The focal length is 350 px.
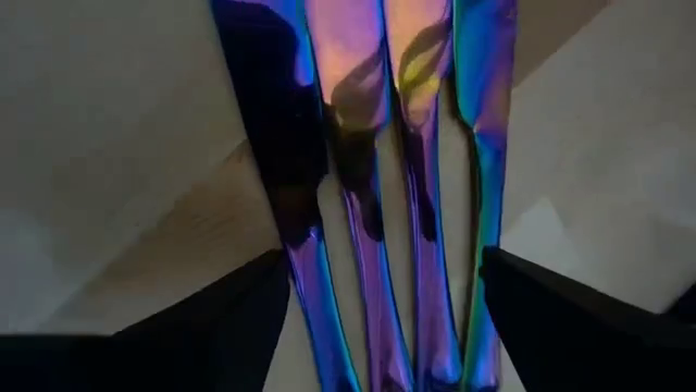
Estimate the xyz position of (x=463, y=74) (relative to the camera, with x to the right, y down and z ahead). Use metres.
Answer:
(0.031, -0.034, 0.096)

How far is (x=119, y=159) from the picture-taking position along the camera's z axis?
0.082 meters

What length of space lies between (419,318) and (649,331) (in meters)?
0.069

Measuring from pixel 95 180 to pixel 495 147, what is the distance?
108 mm

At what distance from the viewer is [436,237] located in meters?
0.110

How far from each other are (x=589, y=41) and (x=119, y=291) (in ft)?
0.494

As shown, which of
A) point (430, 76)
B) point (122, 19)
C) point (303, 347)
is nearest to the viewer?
point (122, 19)

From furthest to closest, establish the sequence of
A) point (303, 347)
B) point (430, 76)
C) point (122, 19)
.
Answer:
point (303, 347) → point (430, 76) → point (122, 19)

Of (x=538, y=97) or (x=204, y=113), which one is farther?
(x=538, y=97)

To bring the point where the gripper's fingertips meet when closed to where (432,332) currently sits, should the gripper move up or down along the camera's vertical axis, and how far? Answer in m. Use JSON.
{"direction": "down", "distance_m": 0.027}

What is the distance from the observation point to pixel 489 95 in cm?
10.1

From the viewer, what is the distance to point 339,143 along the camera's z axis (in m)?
0.094

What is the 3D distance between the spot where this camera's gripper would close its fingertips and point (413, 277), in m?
0.014

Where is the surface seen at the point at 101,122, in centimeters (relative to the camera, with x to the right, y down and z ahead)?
(-5.6, -1.7, 7.8)

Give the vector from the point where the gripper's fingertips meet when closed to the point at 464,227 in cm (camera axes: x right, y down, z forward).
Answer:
(2.7, -1.0, 0.5)

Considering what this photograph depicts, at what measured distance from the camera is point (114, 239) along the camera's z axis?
87 millimetres

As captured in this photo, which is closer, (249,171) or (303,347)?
(249,171)

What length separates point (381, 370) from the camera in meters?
0.122

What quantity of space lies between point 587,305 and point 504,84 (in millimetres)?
63

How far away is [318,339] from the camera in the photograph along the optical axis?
0.364 ft

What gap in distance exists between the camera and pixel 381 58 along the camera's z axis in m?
0.089

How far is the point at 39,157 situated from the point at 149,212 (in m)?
0.025

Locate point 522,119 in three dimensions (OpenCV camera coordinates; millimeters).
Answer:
(52, -24, 107)

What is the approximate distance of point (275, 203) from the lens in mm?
94

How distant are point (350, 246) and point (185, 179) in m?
0.049

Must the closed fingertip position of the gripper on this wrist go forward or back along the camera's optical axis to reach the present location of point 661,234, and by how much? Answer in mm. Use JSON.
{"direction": "forward", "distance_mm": 33}
